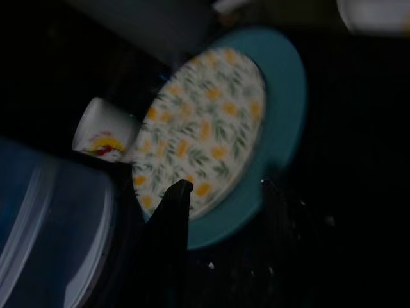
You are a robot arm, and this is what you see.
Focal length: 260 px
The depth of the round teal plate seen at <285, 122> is seventeen centimetres.
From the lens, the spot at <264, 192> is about ten centimetres away.
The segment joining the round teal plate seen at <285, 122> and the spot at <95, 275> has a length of thirty centimetres.
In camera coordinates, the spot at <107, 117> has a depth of thirty-four centimetres.
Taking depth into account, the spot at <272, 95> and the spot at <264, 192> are eleven centimetres apart.
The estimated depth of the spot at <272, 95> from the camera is twenty centimetres.
